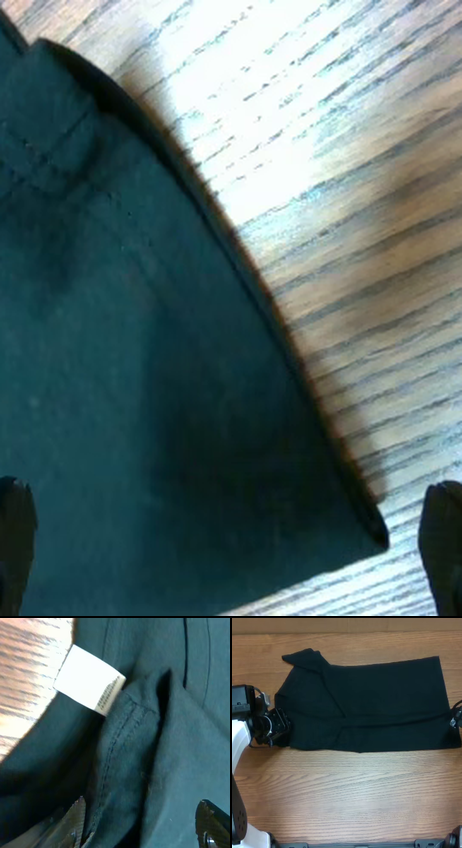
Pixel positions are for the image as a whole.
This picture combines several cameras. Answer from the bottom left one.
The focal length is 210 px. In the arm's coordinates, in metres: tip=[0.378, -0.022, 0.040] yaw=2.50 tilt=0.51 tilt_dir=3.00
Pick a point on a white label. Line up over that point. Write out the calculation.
White label: at (89, 680)
Spot straight below the gripper: (114, 776)
Gap right in the image ~ -0.009 m
Gap up in the image ~ 0.058 m
Image right, in the arm's axes = (cos(yaw), sin(yaw)) = (cos(2.50), sin(2.50)) = (-0.801, 0.598)
Image up, in the arm's axes = (-sin(yaw), cos(yaw)) = (-0.598, -0.801)
Move = gap right * image right + gap up * image up = -0.009 * (-0.801, 0.598) + 0.058 * (-0.598, -0.801) = (-0.027, -0.052) m
New position = tip + move = (0.378, -0.022) + (-0.027, -0.052) = (0.351, -0.074) m
Length of the move = sqrt((-0.027)**2 + (-0.052)**2) = 0.059 m
Lined up to begin with (within 0.02 m)? 0.059 >= 0.02, so no
